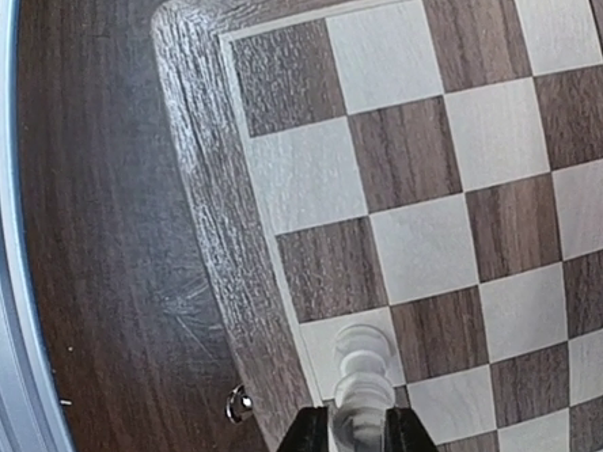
Q1. How far in front of the tool tip does the checkered board seen at (431, 136) sit along the gripper's pointing direction, ignoring sideways offset? Use metres. Just the number.
A1. 0.068

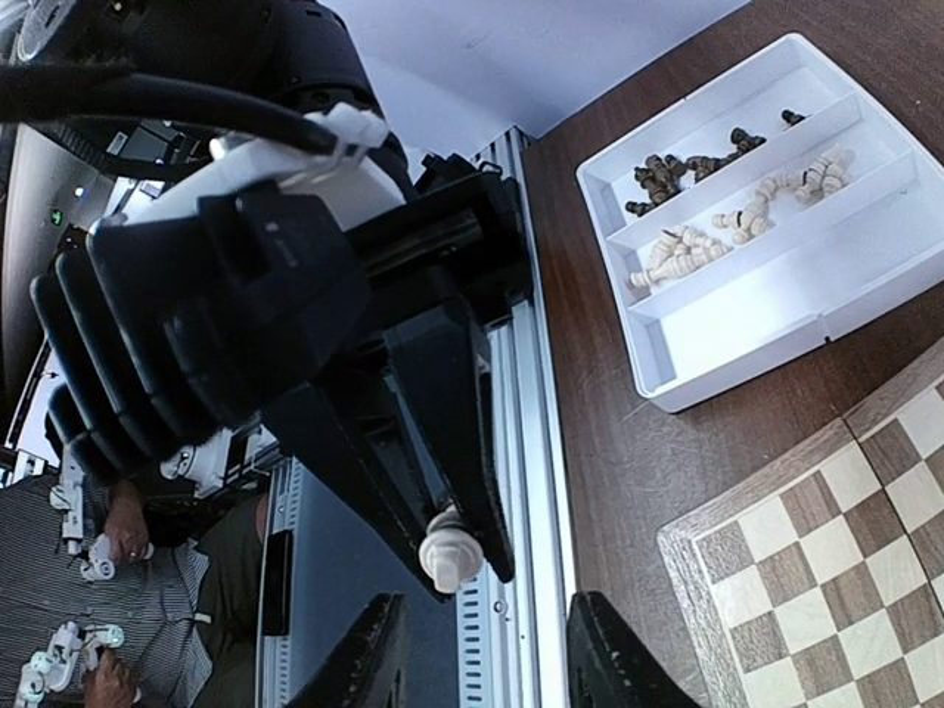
Q2. How far in front of the tool tip does the white tray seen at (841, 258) sit along the gripper's pointing direction, ignoring sideways offset? Use metres. Just the number.
A2. 0.231

